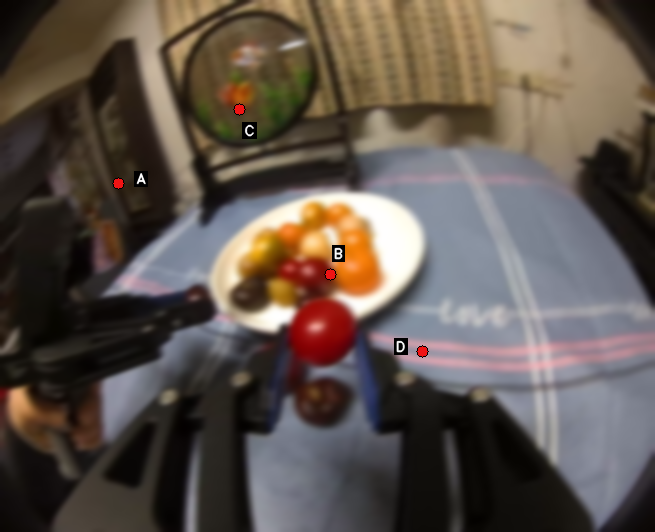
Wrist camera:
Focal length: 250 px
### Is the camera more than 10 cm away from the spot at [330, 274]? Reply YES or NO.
YES

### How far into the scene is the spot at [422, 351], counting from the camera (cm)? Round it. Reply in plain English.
About 19 cm from the camera.

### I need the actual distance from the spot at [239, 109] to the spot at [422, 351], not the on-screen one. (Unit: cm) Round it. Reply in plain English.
Looks like 51 cm.

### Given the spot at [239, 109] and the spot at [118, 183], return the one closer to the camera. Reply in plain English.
The spot at [239, 109] is closest.

